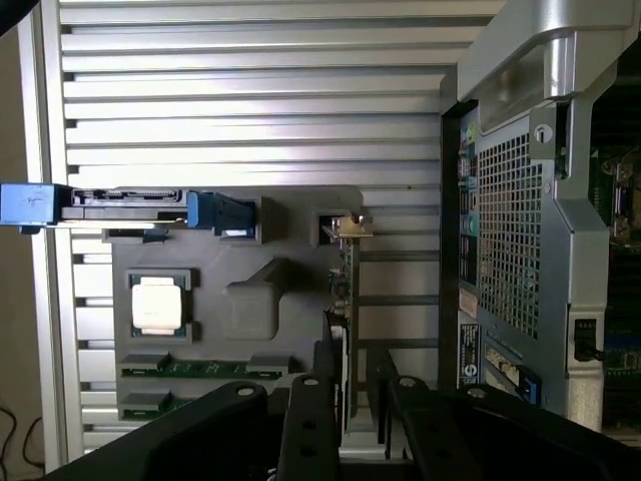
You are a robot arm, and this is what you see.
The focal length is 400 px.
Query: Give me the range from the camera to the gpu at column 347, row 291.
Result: 275 millimeters
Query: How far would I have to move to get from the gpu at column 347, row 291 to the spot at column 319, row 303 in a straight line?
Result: 76 millimeters
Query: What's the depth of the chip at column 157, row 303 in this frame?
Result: 335 millimeters
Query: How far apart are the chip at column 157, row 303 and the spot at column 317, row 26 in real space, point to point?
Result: 273 millimeters
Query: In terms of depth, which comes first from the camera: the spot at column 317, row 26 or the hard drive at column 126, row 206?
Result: the hard drive at column 126, row 206
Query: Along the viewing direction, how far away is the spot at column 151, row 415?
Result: 334 millimeters
